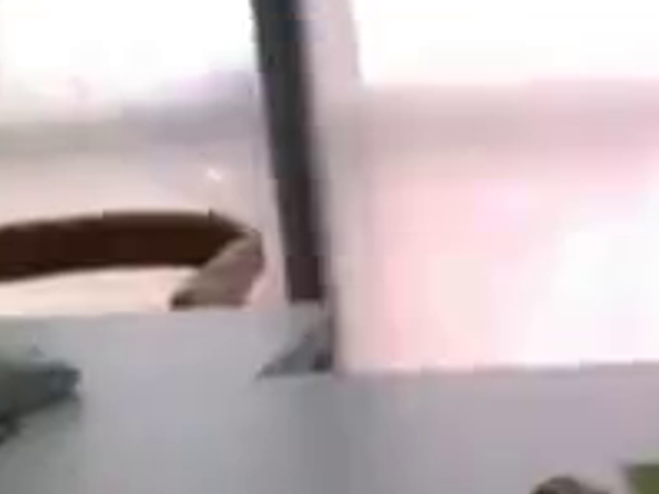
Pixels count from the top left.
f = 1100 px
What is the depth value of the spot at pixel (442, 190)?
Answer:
1.78 metres
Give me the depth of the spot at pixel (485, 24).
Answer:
1.72 metres
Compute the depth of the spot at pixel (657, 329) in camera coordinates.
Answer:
1.69 metres
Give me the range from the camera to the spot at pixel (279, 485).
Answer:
0.48 metres
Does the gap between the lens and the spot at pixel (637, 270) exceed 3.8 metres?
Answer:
Nope
